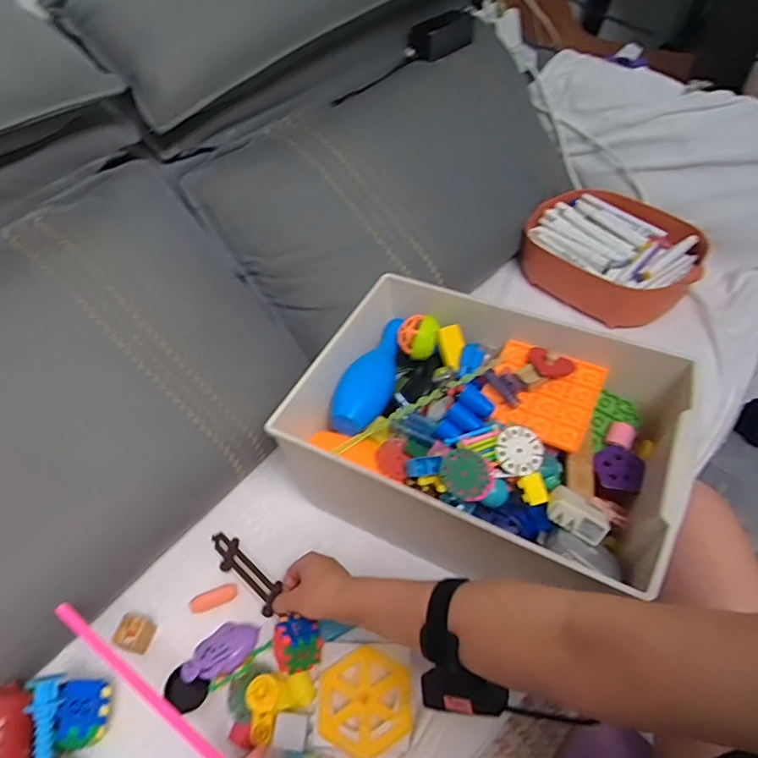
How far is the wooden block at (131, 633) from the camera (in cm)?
58.8
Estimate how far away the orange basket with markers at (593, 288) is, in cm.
91.2
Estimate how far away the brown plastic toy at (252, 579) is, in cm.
61.3
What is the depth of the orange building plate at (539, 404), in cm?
64.0
